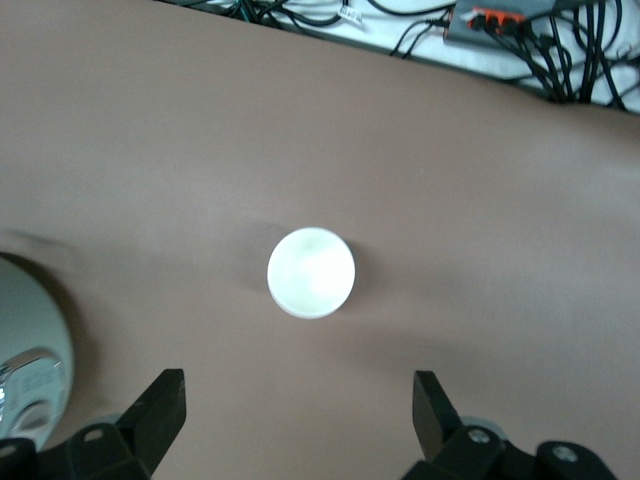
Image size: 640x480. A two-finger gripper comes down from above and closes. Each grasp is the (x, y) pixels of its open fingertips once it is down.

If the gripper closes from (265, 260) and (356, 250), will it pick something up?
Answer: Yes

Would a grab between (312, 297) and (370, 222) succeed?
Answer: No

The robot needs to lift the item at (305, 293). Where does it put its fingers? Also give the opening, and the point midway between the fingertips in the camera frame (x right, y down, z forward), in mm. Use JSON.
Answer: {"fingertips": [[277, 239], [348, 301]], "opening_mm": 90, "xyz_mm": [-10, 25, 373]}

